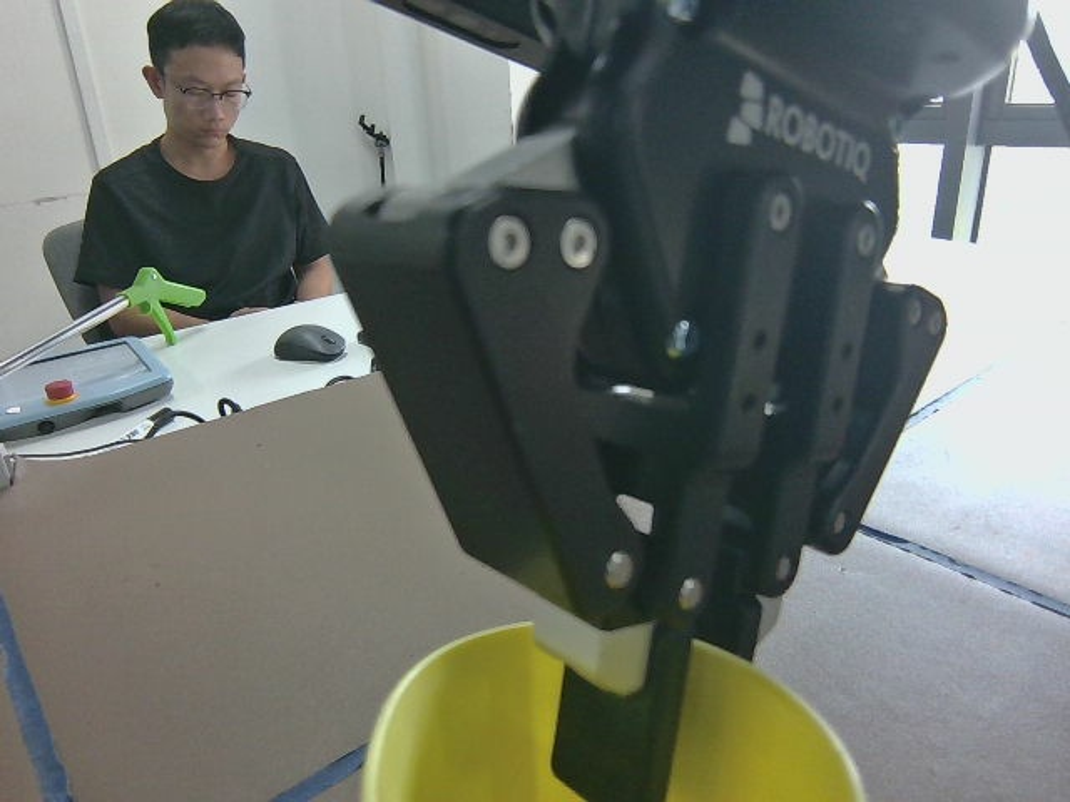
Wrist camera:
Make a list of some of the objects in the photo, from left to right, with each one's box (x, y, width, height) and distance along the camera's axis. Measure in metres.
- green grabber tool: [0, 267, 206, 111]; 1.130 m
- gray chair: [42, 221, 70, 123]; 1.597 m
- black computer mouse: [274, 324, 72, 39]; 1.083 m

